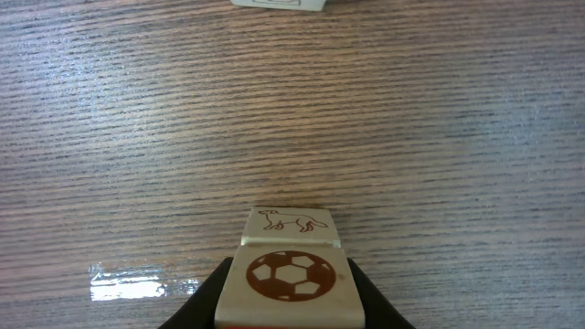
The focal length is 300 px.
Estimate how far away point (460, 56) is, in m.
0.106
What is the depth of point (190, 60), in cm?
10.7
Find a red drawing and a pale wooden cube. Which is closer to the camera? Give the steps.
Red drawing: pixel (279, 219), depth ≈ 10.8 cm
Pale wooden cube: pixel (289, 287), depth ≈ 7.2 cm
Depths: 7.2 < 10.8
Answer: pale wooden cube
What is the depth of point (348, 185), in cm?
11.7
